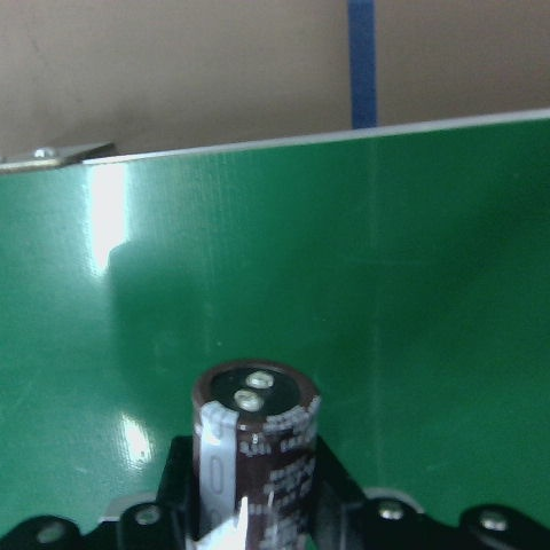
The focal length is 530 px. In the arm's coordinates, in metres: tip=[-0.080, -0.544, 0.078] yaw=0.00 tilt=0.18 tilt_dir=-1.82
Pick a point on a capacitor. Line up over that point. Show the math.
Capacitor: pixel (256, 407)
Where the gripper would land: (244, 439)
Gap right in the picture ~ 0.001 m
Gap up in the picture ~ 0.039 m
Picture right, in the arm's axes = (cos(yaw), sin(yaw)) = (cos(0.00), sin(0.00)) = (1.000, 0.000)
Picture up, in the arm's axes = (-sin(yaw), cos(yaw)) = (0.000, 1.000)
Move = gap right * picture right + gap up * picture up = 0.001 * (1.000, 0.000) + 0.039 * (0.000, 1.000) = (0.001, 0.039) m
Goal = tip + move = (-0.080, -0.544) + (0.001, 0.039) = (-0.079, -0.505) m
Distance to move = sqrt(0.001**2 + 0.039**2) = 0.039 m
Lined up before the move (within 0.02 m)? 0.039 >= 0.02, so no
